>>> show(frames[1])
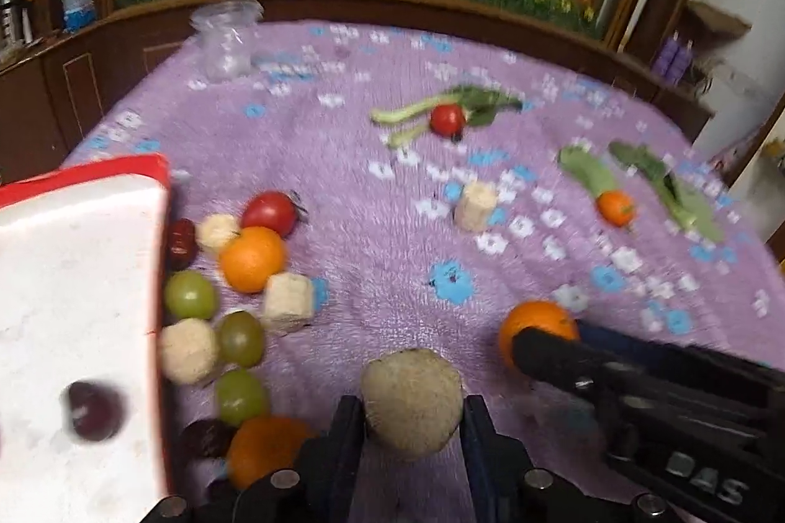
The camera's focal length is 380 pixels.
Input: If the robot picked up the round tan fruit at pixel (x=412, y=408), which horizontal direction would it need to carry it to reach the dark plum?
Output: Left.
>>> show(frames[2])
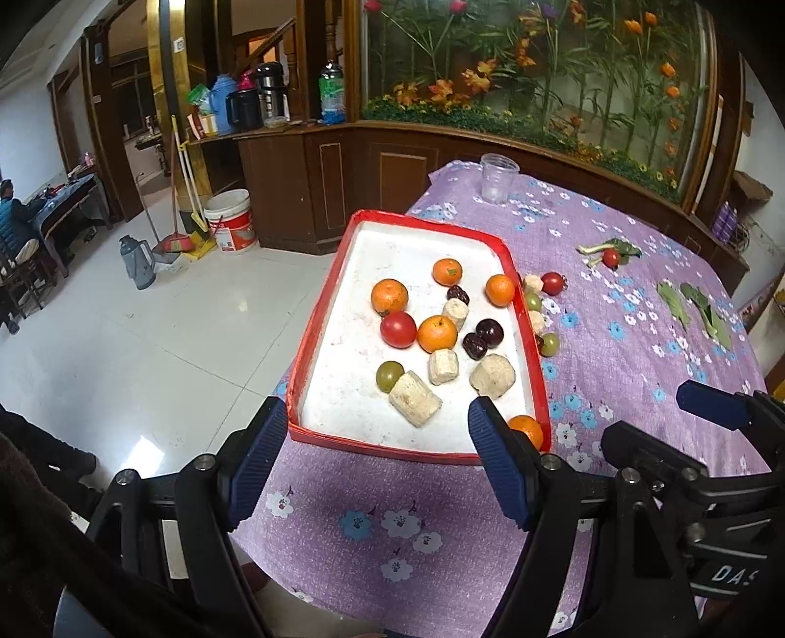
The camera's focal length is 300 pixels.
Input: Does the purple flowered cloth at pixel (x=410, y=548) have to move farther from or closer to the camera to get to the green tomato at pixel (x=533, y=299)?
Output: Farther.
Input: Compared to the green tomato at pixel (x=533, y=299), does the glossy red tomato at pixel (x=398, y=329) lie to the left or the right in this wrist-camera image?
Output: Left.
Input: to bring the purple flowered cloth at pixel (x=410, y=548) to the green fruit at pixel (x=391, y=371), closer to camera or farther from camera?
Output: Farther.
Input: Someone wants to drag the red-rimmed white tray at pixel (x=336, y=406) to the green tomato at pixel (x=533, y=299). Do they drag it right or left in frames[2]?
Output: Right.
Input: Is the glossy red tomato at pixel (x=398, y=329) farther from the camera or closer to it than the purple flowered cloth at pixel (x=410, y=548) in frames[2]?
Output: Farther.
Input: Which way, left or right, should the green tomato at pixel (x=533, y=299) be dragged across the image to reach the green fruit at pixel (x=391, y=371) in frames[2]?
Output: Left.
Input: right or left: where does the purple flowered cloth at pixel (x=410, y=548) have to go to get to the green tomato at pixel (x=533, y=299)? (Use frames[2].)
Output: Right.
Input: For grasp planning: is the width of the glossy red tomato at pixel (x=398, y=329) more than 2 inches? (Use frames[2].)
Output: No.
